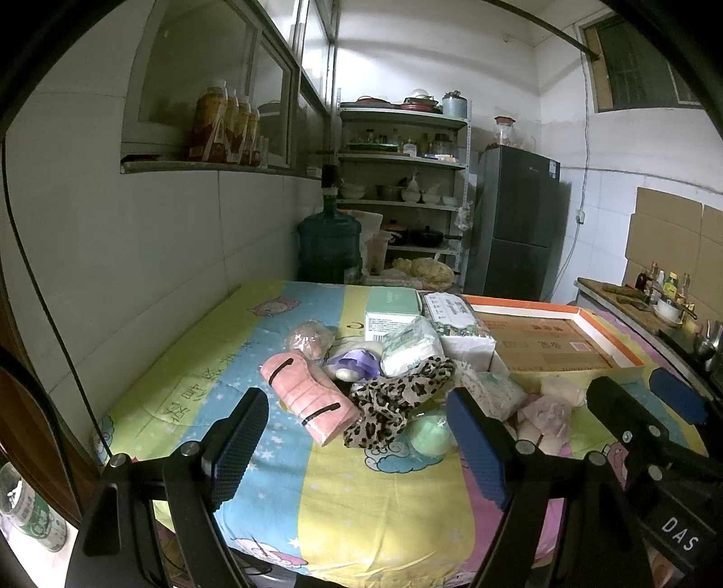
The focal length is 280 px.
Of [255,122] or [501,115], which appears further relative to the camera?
[501,115]

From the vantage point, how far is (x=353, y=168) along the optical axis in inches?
78.42

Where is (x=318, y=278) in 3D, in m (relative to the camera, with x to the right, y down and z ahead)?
(-0.165, -0.157, 1.126)

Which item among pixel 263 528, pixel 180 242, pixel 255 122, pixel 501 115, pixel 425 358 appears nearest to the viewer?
pixel 263 528

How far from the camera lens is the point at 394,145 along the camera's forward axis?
172.3 cm

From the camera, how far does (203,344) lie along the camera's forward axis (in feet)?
1.180

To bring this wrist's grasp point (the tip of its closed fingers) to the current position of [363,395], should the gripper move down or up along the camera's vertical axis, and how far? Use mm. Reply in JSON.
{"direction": "down", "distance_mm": 32}

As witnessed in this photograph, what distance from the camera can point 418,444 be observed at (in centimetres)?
20.3

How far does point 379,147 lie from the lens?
1748mm

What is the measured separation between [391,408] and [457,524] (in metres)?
0.108

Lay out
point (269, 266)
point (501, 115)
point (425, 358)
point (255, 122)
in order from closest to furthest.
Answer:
point (425, 358)
point (255, 122)
point (269, 266)
point (501, 115)

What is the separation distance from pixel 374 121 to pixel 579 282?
188.2cm

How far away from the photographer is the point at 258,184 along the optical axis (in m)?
0.634

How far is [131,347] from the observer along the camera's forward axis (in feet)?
0.866

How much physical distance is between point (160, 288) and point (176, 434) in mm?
218

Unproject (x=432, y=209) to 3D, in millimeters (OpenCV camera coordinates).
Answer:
(601, -872, 2095)

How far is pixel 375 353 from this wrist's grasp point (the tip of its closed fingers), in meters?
0.168

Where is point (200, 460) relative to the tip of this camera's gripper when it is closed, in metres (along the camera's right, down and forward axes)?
(-0.046, 0.008, -0.067)

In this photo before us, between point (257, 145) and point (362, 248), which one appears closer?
point (257, 145)

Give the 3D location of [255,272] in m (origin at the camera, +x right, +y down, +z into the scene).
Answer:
(-0.269, -0.114, 0.684)

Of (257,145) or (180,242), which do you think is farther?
(257,145)

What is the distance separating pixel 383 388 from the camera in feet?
0.697

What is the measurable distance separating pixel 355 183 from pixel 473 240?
1072 millimetres

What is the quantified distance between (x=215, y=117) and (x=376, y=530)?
622mm

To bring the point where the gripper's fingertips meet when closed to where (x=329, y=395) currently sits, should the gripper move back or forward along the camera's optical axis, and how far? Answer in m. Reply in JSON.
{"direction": "forward", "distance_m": 0.089}

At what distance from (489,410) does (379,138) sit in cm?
231.7

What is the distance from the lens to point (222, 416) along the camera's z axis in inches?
9.57
